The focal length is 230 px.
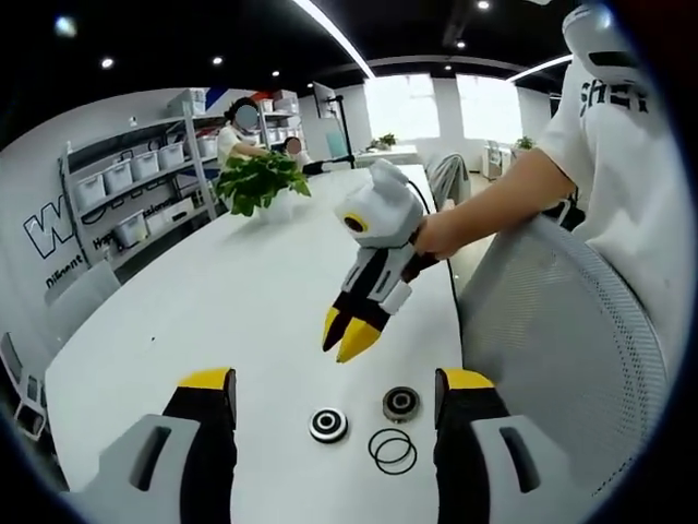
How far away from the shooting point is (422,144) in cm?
469.9

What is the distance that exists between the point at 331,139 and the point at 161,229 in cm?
186.7

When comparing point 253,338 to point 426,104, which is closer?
point 253,338

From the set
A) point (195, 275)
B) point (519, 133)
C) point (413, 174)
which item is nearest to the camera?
point (195, 275)

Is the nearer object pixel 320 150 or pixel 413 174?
pixel 413 174

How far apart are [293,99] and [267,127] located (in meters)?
0.846

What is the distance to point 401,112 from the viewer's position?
14.545 ft

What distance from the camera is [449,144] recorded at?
4.523 m

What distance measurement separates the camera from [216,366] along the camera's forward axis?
0.312m

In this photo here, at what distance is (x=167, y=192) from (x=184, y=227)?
530mm

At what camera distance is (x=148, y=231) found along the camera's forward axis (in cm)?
169.0

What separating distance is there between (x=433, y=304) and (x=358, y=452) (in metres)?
0.265

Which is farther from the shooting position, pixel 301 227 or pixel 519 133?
pixel 519 133

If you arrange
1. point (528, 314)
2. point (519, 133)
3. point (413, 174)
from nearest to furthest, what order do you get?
point (528, 314)
point (413, 174)
point (519, 133)

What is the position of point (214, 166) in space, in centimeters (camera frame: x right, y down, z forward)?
(-181.7, -137.7, 260.1)

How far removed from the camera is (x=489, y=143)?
4.073 meters

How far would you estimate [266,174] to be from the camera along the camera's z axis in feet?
2.480

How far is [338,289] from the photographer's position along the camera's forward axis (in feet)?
1.473

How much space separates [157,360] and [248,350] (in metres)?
0.224

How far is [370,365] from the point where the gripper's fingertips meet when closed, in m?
0.192

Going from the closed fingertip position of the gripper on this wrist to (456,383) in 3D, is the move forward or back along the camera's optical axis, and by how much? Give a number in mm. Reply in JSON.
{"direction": "back", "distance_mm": 30}

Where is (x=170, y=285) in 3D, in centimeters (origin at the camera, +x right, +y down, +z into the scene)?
(-56.6, 6.2, 58.8)

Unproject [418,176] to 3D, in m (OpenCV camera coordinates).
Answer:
(0.449, -0.559, 1.310)

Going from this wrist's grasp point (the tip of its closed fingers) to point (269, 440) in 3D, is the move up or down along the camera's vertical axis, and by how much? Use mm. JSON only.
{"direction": "down", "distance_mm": 147}

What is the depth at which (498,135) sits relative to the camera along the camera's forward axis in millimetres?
3990

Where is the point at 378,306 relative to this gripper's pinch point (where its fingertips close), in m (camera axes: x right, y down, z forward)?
(0.027, -0.021, 0.097)

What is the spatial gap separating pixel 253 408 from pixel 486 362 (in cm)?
31.2
